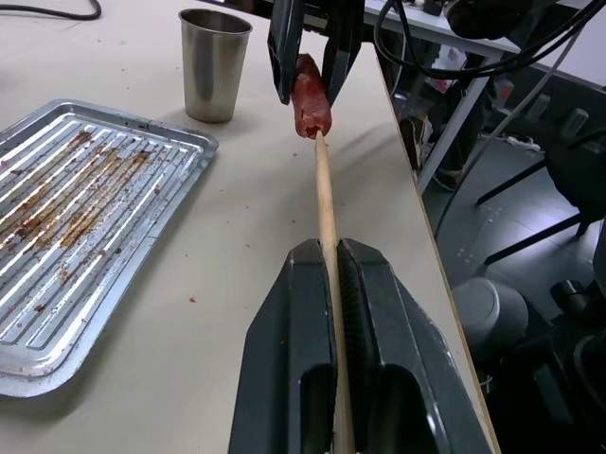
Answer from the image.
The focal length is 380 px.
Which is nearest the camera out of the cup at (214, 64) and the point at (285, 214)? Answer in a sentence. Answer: The point at (285, 214) is in front.
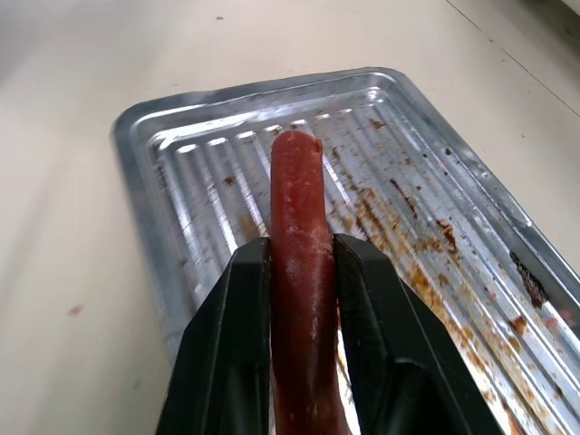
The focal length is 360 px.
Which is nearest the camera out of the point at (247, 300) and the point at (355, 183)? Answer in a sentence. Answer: The point at (247, 300) is in front.
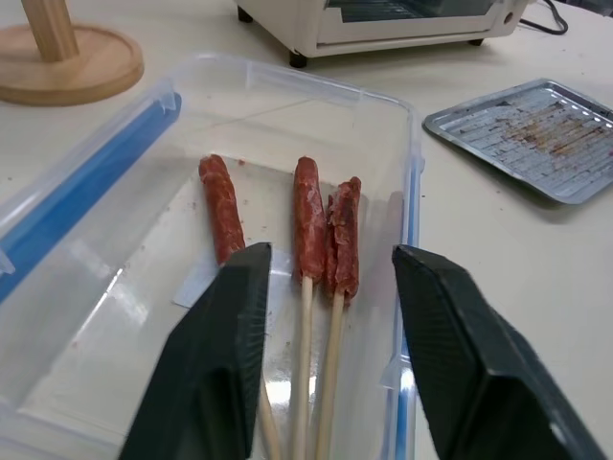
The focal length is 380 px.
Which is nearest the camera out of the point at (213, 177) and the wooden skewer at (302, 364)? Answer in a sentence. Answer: The wooden skewer at (302, 364) is in front.
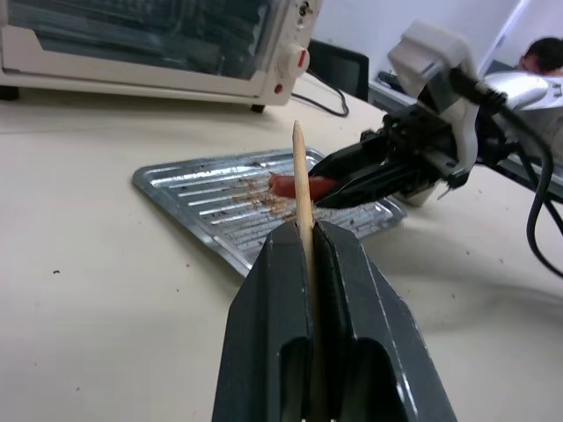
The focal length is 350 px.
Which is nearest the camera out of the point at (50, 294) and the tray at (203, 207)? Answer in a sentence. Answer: The point at (50, 294) is in front.
